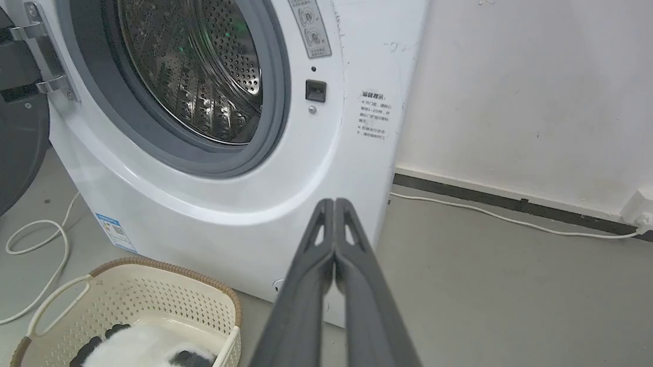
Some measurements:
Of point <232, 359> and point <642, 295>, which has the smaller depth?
point <232, 359>
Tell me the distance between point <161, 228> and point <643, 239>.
~49.2 inches
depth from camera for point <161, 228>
~21.9 inches
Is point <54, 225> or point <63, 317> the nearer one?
point <63, 317>
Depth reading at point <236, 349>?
~17.0 inches
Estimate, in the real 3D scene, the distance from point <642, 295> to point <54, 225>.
~59.8 inches
